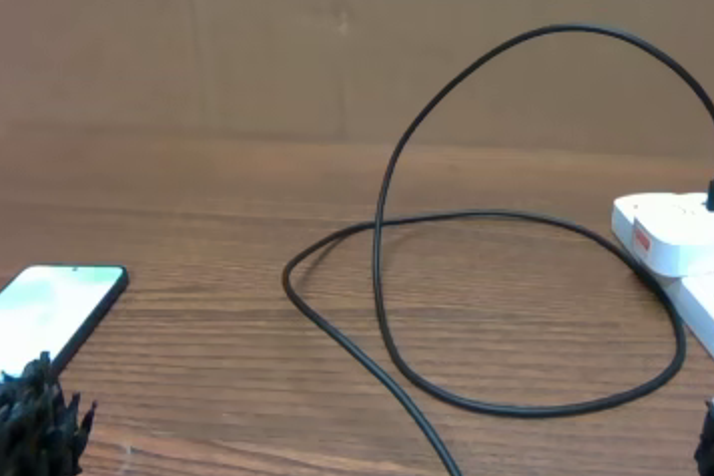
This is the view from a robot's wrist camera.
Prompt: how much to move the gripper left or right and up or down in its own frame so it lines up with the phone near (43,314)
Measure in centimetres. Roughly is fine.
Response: 23 cm to the left / 17 cm down.

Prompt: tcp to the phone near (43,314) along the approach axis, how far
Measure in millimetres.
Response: About 251 mm.

